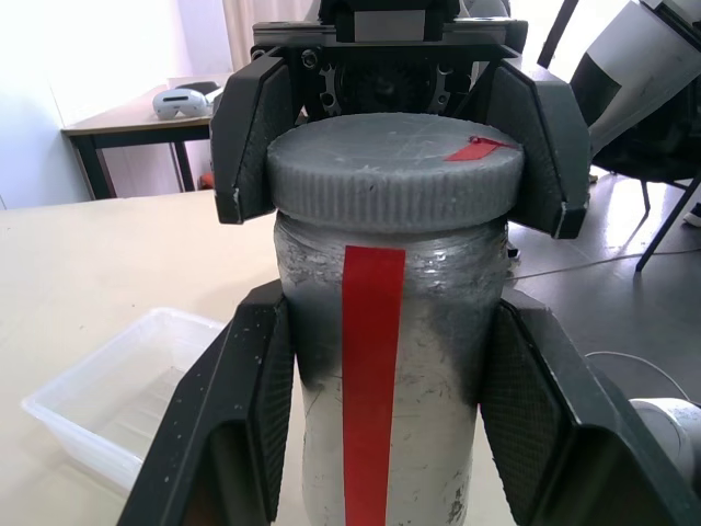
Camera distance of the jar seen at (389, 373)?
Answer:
3.1 inches
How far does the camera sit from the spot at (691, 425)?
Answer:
12.1 inches
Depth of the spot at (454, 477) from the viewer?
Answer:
3.6 inches
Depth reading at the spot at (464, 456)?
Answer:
3.7 inches
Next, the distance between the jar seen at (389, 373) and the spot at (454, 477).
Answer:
1.3 inches
